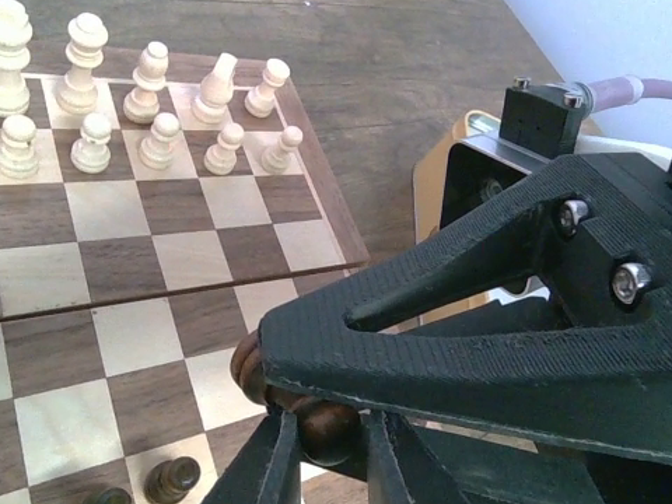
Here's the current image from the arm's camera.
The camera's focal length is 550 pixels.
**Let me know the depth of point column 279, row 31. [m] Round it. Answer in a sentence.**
Measured from the camera, point column 279, row 31 is 0.40 metres away.

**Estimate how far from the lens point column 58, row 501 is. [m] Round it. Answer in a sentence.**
In this image, the depth of point column 58, row 501 is roughly 0.18 metres.

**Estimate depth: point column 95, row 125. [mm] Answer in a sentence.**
The camera is separated from point column 95, row 125 by 225 millimetres.

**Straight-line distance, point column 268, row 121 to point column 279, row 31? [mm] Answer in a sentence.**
From point column 268, row 121 to point column 279, row 31 it is 124 millimetres.

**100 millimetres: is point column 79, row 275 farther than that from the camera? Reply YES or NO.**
YES.

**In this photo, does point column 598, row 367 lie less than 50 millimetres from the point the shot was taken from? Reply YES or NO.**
NO.

